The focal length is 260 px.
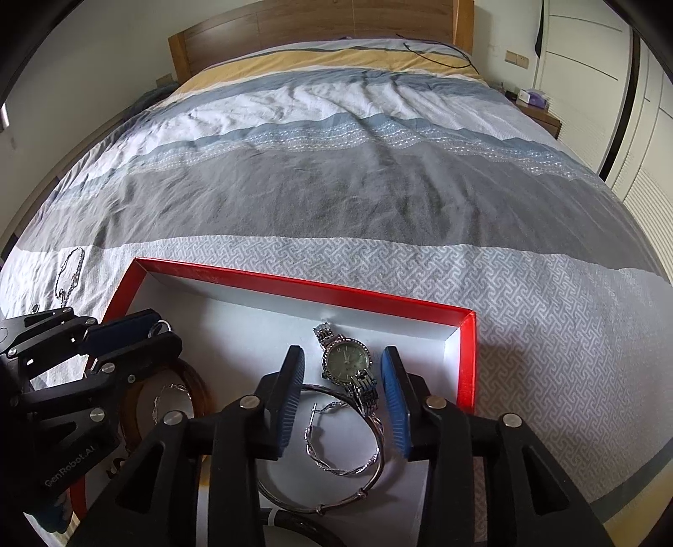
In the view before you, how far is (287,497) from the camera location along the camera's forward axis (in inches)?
3.60

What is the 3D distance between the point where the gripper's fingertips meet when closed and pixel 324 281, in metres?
0.048

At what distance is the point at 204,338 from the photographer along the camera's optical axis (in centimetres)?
13.7

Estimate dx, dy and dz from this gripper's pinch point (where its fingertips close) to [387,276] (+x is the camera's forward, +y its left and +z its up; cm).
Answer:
(2.3, -2.5, 4.3)

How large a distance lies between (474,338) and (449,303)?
5.2cm

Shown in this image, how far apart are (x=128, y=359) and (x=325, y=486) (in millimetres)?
111

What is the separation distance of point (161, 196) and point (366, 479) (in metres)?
0.336

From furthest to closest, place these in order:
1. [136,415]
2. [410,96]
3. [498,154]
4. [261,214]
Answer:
1. [410,96]
2. [498,154]
3. [261,214]
4. [136,415]

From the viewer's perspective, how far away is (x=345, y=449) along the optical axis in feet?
0.338

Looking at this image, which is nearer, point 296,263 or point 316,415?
point 316,415

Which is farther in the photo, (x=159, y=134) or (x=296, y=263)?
(x=159, y=134)

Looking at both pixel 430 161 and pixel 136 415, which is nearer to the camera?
pixel 136 415

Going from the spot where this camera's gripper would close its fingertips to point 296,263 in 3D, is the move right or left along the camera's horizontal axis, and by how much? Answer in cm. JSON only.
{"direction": "left", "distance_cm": 3.0}

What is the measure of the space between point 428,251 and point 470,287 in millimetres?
36

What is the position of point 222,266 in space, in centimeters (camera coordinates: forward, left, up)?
(16.6, 8.3, 1.4)

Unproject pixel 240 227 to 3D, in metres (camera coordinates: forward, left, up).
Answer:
(0.185, 0.079, 0.046)

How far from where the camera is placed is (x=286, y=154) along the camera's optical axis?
255mm

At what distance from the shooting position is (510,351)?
0.386 ft

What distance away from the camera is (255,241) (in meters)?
0.173

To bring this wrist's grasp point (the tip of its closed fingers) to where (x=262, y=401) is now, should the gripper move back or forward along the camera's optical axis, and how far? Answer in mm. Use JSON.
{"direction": "back", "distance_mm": 54}

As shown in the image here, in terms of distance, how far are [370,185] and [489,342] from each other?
0.150m

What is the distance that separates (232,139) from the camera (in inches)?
12.35

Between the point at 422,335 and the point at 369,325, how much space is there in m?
0.026

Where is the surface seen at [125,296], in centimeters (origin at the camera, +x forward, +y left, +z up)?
(12.7, 14.3, -0.6)

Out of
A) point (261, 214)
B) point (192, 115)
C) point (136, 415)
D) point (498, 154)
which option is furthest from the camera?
point (192, 115)

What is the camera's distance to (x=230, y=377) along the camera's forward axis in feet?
0.410

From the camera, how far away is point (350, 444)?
0.104 m
